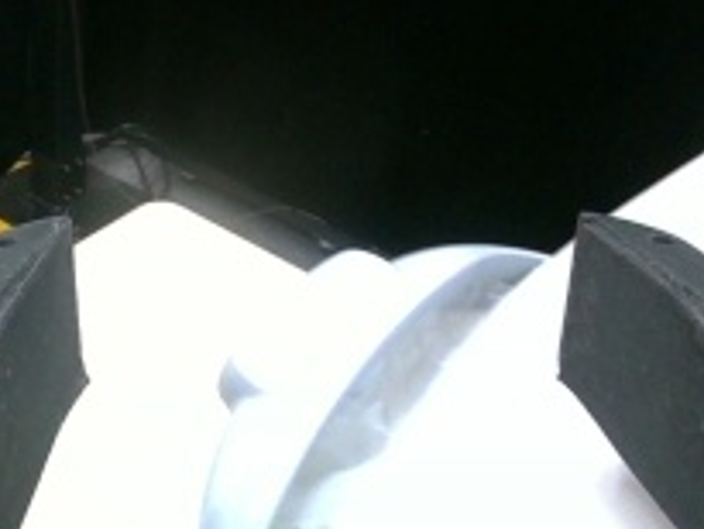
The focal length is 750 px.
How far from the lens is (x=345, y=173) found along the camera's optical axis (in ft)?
4.853

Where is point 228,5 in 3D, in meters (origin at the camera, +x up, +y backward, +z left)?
(0.514, -1.430, 0.245)

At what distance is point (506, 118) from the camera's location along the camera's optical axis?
124.5 centimetres

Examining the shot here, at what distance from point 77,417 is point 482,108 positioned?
0.955m

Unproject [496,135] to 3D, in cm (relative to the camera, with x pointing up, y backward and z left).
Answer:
(21.5, -126.8, -23.4)

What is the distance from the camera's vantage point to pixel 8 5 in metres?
1.327

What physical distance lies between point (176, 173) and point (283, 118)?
0.410m

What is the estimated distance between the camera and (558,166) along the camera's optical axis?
1.237 meters

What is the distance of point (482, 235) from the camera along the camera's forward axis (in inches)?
54.08

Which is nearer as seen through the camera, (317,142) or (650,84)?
(650,84)

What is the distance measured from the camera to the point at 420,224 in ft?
4.719

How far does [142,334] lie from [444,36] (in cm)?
87.4

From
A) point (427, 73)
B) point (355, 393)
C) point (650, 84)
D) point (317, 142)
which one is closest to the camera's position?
point (355, 393)

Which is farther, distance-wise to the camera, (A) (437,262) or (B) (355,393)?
(A) (437,262)

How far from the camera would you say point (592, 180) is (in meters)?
1.219

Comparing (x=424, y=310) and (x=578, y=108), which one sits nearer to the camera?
(x=424, y=310)

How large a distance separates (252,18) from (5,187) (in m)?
0.684

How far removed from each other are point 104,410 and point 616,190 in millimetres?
949

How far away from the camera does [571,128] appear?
47.16 inches

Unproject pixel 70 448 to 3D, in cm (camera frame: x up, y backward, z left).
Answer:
(-11.2, -44.2, 17.2)

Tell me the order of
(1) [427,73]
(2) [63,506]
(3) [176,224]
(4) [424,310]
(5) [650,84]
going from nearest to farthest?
1. (4) [424,310]
2. (2) [63,506]
3. (3) [176,224]
4. (5) [650,84]
5. (1) [427,73]

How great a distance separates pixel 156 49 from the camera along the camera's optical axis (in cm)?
160.2

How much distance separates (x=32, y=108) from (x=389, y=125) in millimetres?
774
